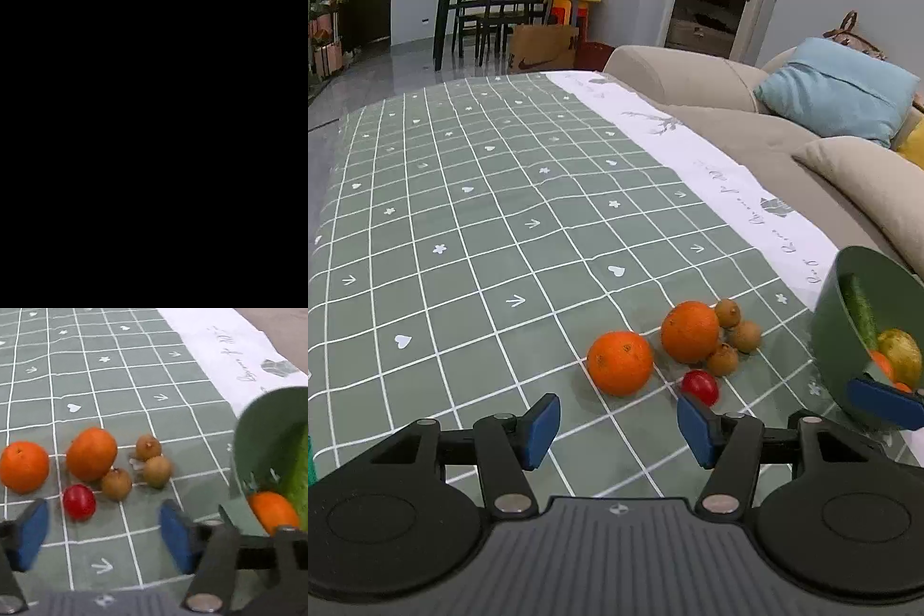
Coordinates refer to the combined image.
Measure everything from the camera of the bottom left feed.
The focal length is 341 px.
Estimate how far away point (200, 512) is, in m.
0.270
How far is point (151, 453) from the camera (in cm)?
30.1
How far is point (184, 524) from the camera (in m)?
0.105
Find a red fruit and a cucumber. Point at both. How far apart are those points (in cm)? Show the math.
Red fruit: at (79, 502), depth: about 25.9 cm
Cucumber: at (302, 469), depth: about 23.2 cm
Offset across the image: about 17.5 cm
Depth offset = 25.9 - 23.2 = 2.7 cm
Total distance = sqrt(offset across the image^2 + depth offset^2) = sqrt(17.5^2 + 2.7^2) = 17.7 cm
